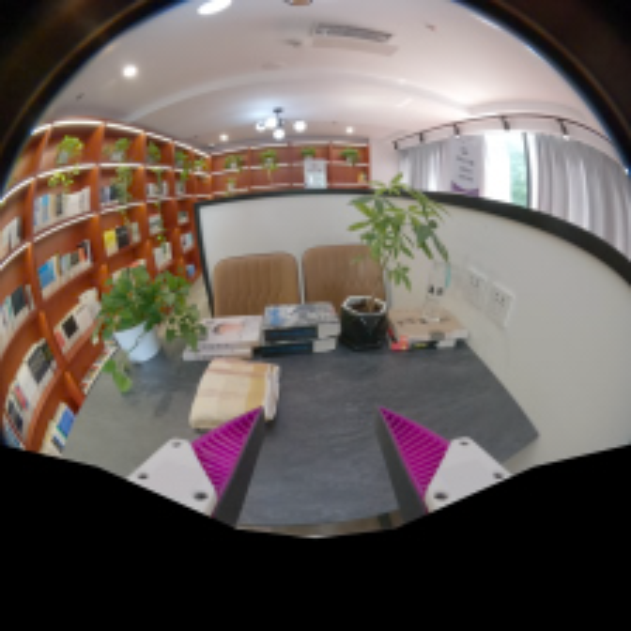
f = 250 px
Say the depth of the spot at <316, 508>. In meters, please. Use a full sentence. From the viewpoint of this photo, the spot at <316, 508> is 0.300 meters away.
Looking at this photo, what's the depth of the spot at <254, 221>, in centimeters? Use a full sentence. The spot at <254, 221> has a depth from the camera of 152.2 centimeters.
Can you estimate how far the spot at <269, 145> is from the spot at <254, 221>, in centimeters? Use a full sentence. Going straight from the spot at <254, 221> to the spot at <269, 145> covers 355.6 centimeters.
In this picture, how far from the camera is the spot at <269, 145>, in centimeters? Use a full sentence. The camera is separated from the spot at <269, 145> by 385.3 centimeters.
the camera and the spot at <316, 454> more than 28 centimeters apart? Yes.
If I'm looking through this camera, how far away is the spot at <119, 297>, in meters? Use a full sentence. Looking through the camera, the spot at <119, 297> is about 0.473 meters away.
